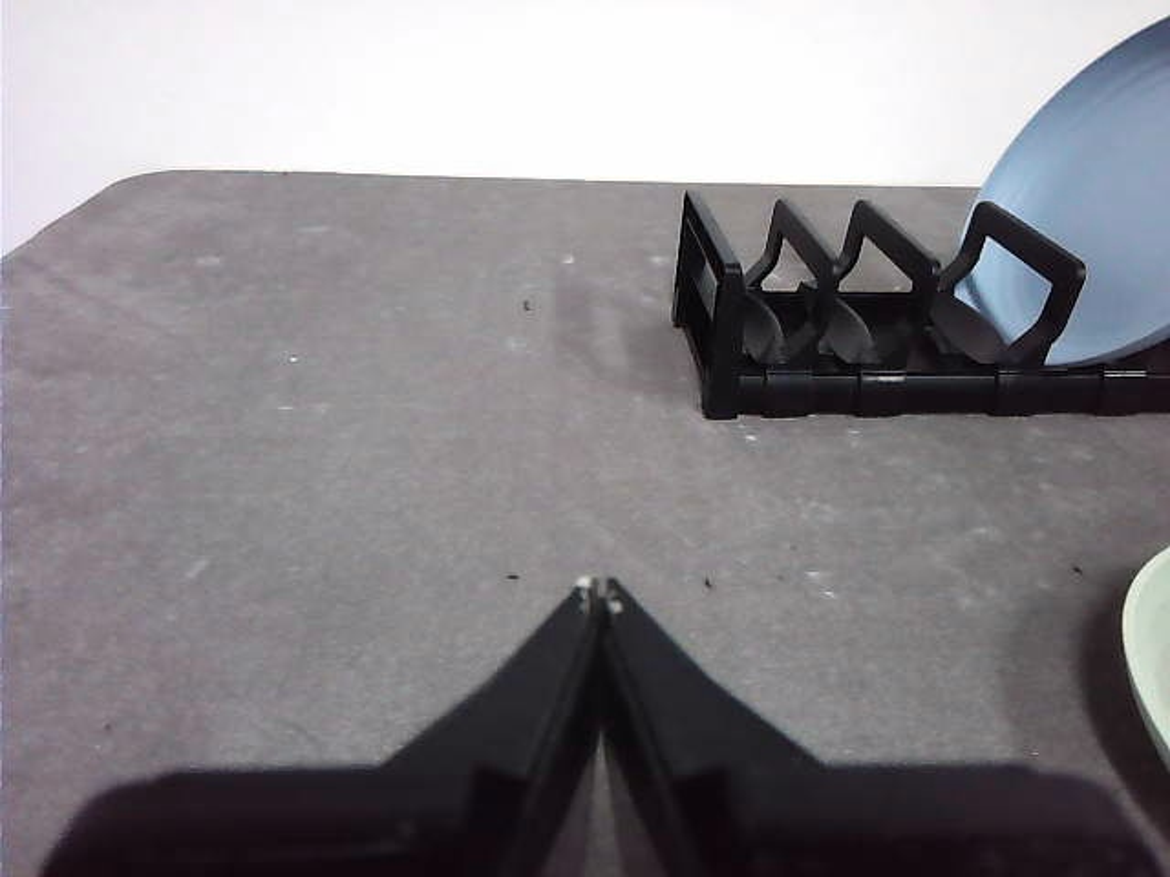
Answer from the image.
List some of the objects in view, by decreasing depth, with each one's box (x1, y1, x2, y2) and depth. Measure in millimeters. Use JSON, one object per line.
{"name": "light blue plate", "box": [960, 18, 1170, 365], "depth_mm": 473}
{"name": "black dish rack", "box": [673, 192, 1170, 418], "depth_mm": 436}

